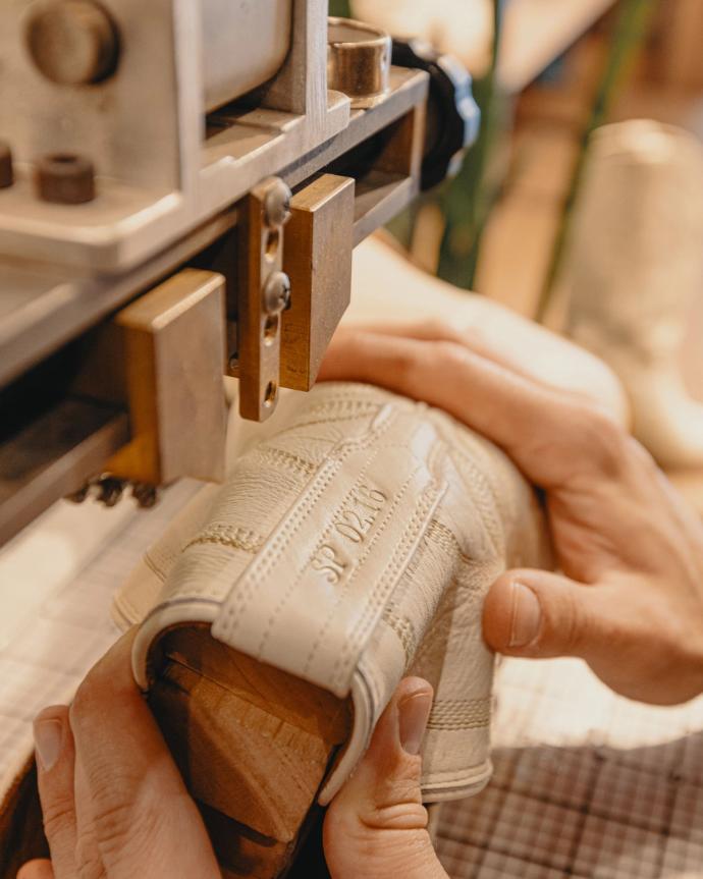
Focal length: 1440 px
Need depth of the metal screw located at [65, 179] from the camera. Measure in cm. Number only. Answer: 38.3
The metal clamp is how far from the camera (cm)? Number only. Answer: 44.6
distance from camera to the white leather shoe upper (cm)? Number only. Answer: 49.1
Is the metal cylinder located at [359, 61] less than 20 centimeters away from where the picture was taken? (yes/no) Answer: no
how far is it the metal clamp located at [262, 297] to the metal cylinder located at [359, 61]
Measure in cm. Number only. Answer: 11.1
